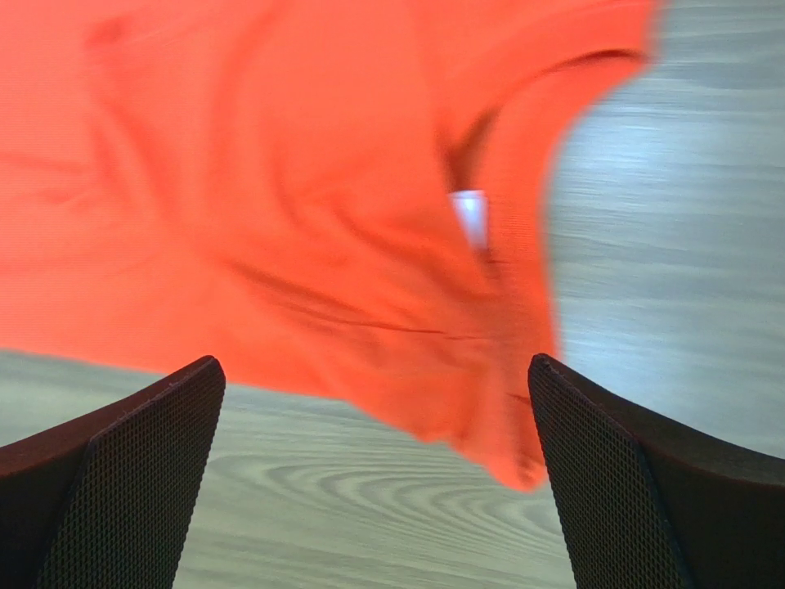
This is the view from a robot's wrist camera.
> What depth does the camera see the orange cloth at pixel x=159, y=189 at?
26.5 cm
> Left or right of the gripper: the orange cloth at pixel x=159, y=189?
left
